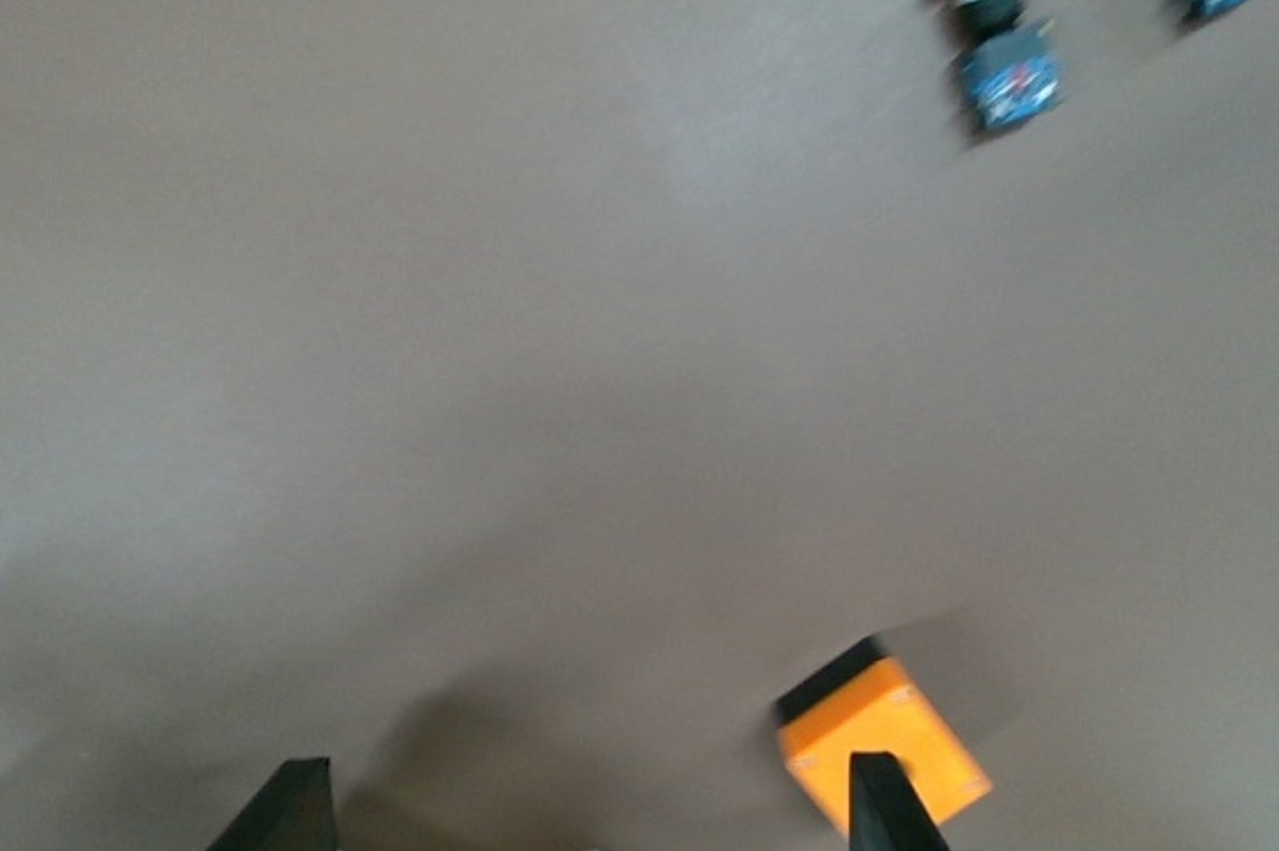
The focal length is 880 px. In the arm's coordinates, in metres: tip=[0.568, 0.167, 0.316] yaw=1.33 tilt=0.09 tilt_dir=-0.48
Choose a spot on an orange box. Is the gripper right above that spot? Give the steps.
Orange box: pixel (861, 702)
Where the gripper would land: (634, 445)
Gap right in the image ≈ 0.115 m
Gap up in the image ≈ -0.124 m
Image right, in the arm's axes = (cos(yaw), sin(yaw)) = (cos(1.33), sin(1.33)) = (0.238, 0.971)
Image up, in the arm's axes = (-sin(yaw), cos(yaw)) = (-0.971, 0.238)
Move = gap right × image right + gap up × image up = 0.115 × (0.238, 0.971) + (-0.124) × (-0.971, 0.238) = (0.148, 0.082) m
Target = tip + move = (0.568, 0.167) + (0.148, 0.082) = (0.716, 0.249) m
Distance to move = √(0.148² + 0.082²) = 0.169 m
Lined up (within 0.02 m)? 0.169 ≥ 0.02, so no
